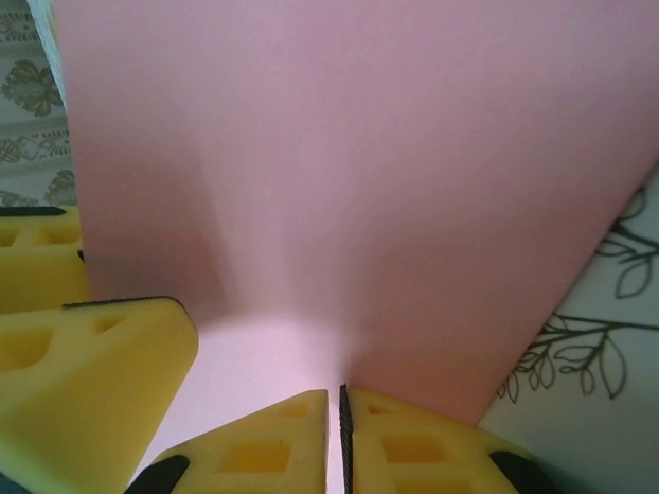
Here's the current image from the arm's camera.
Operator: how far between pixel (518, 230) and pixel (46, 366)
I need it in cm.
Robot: Close to 7.4 cm.
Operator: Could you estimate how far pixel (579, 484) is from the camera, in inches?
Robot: It's roughly 2.2 in from the lens.
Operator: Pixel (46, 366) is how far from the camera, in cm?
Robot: The camera is 6.6 cm from pixel (46, 366).
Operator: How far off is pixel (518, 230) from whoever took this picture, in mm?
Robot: 50 mm, roughly.
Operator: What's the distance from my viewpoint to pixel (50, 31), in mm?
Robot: Looks like 363 mm.
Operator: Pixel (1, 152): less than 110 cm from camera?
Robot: yes
